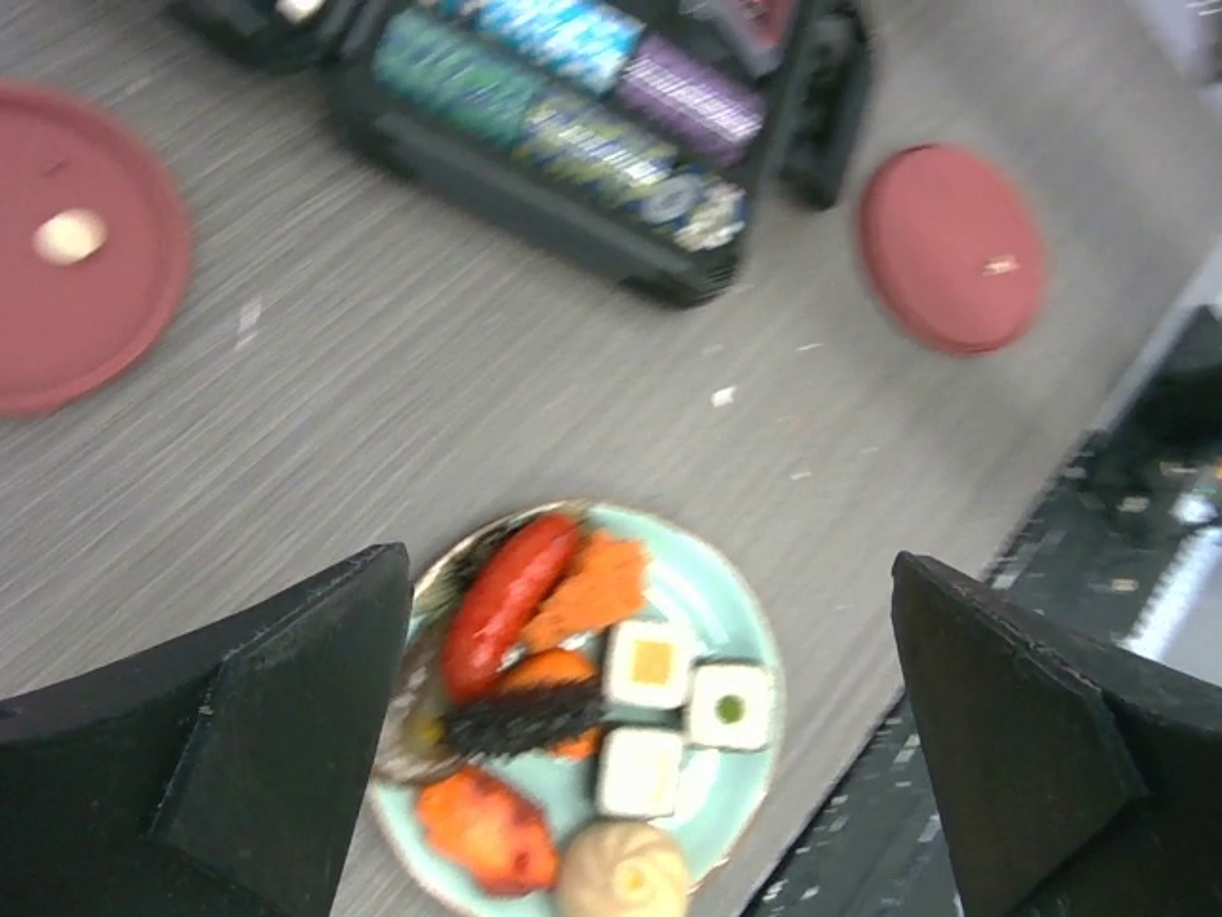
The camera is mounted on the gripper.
The estimated width of the sushi roll at pixel 732,686 is 4.2 cm.
From one end to the other, the sausage is roughly 9.2 cm.
The sausage has a width of 2.9 cm.
The pale green plate lies at roughly 41.9 cm from the camera.
